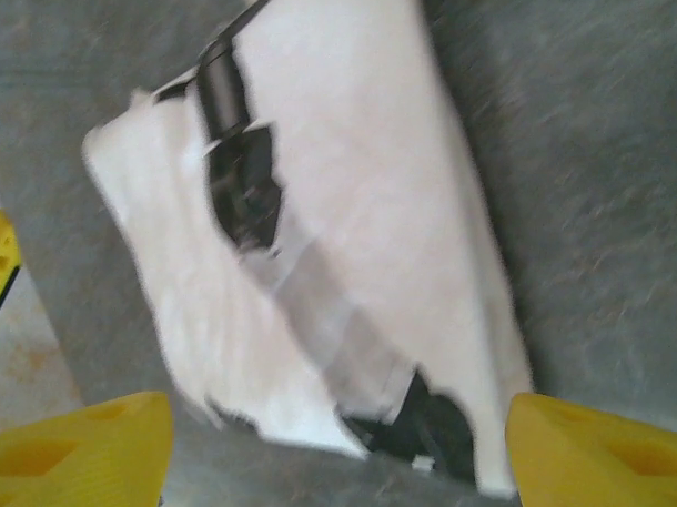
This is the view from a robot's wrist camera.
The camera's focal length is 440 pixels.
1. Given the point at x=535, y=213 and the point at x=346, y=429, return the one farther from the camera.
the point at x=346, y=429
2. Given the point at x=8, y=51 and the point at x=195, y=362, return the one farther from the camera.
the point at x=8, y=51
3. Given the point at x=424, y=84 and the point at x=355, y=277, return the one farther from the camera.
the point at x=355, y=277
4. How much is the distance from the point at x=424, y=84 to the point at x=355, y=277 (mm)?
78 mm
5. Tell me how far into the scene the point at x=639, y=300 sits, measured from the camera. [mm]
147 mm
6. If you stretched a string from the point at x=346, y=429 straight to the point at x=535, y=213, how long would it be (mm)?
130 mm
7. Now find how far the point at x=195, y=362 is from the point at x=8, y=51. [mm]
350 mm
